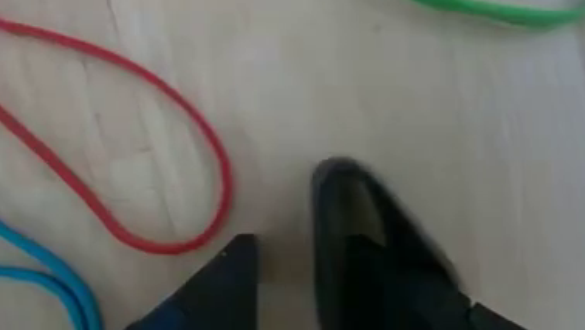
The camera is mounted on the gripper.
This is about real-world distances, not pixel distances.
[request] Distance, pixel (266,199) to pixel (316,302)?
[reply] ~2.4 centimetres.
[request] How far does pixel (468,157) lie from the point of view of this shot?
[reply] ~10.5 centimetres.
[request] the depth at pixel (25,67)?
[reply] ~10.0 centimetres.
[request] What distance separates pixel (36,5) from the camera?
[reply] ~10.1 centimetres.
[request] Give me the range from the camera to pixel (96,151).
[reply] ~10.1 centimetres.
